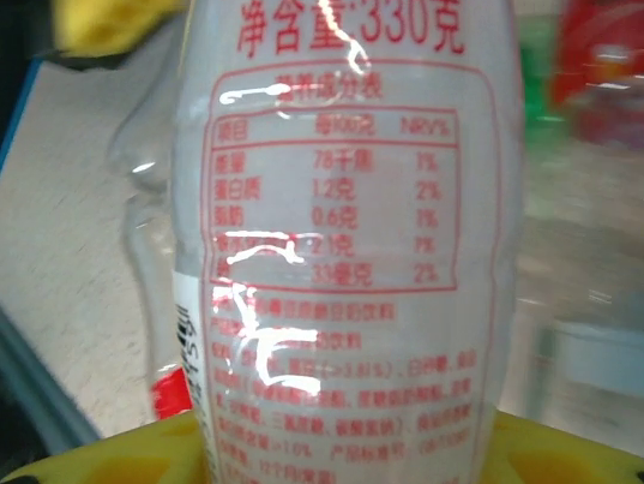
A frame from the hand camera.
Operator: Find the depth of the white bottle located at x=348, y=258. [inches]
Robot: I'd estimate 2.1 in.
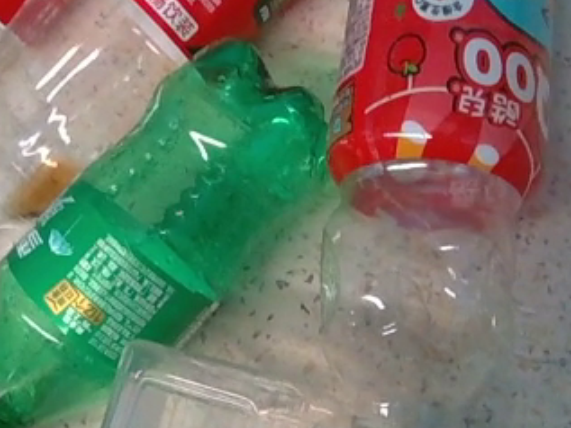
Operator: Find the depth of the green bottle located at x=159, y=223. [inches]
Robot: I'd estimate 7.9 in.
